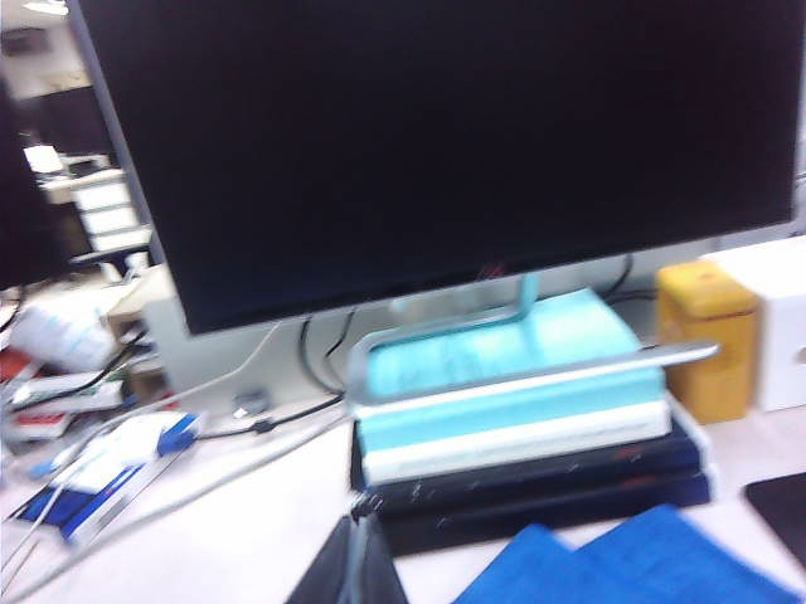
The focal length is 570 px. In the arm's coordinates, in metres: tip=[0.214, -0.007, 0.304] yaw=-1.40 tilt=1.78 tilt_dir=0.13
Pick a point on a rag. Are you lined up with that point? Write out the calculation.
Rag: at (630, 564)
Spot straight below the gripper: below the image
Gap right in the image: about 0.110 m
Gap up in the image: about 0.258 m
Image right, in the arm's axes = (cos(yaw), sin(yaw)) = (cos(-1.40), sin(-1.40)) = (0.170, -0.985)
Image up, in the arm's axes = (-sin(yaw), cos(yaw)) = (0.985, 0.170)
Move = gap right * image right + gap up * image up = 0.110 * (0.170, -0.985) + 0.258 * (0.985, 0.170) = (0.273, -0.064) m
Goal = tip + move = (0.214, -0.007) + (0.273, -0.064) = (0.487, -0.071) m
Distance to move = sqrt(0.273^2 + (-0.064)^2) = 0.280 m
Lined up (within 0.02 m)? 0.280 >= 0.02, so no
